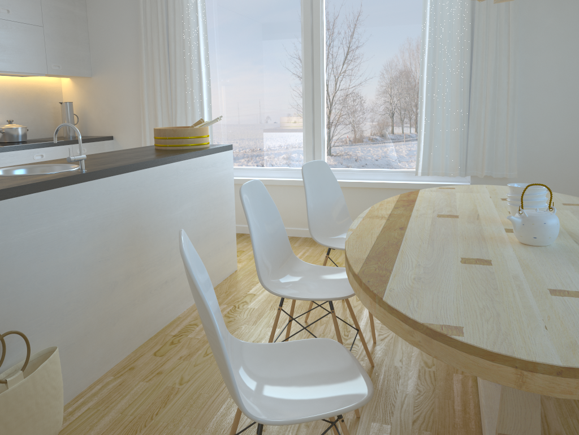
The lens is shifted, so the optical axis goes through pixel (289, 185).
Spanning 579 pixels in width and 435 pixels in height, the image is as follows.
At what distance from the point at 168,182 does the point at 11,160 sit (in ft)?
6.27

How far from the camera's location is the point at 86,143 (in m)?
4.79

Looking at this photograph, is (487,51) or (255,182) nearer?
(255,182)

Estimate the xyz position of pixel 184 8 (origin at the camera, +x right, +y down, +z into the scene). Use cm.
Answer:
(-97, -164, 462)

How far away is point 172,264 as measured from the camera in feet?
9.50

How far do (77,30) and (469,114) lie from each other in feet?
12.3

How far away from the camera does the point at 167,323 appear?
2860 millimetres

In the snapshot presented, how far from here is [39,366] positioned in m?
1.91

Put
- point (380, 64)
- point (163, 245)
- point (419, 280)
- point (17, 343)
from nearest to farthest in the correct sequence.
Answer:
point (419, 280)
point (17, 343)
point (163, 245)
point (380, 64)

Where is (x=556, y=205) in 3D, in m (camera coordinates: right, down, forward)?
(1.27, 0.09, 2.37)

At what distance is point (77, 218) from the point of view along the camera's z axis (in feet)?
7.03

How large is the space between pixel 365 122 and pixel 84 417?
323 centimetres

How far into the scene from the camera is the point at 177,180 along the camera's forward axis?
2925 mm

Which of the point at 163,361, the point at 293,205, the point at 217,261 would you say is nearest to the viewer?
the point at 163,361

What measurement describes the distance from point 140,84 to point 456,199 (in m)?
3.46

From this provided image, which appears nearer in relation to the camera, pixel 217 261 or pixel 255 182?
pixel 255 182

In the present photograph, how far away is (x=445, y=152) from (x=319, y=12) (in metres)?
1.64

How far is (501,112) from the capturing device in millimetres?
3958

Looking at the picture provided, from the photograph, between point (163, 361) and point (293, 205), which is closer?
point (163, 361)

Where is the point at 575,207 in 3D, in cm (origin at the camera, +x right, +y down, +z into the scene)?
(133, 10, 233)

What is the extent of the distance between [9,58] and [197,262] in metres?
3.66

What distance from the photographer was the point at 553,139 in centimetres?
394

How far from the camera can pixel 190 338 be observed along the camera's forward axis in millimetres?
2680
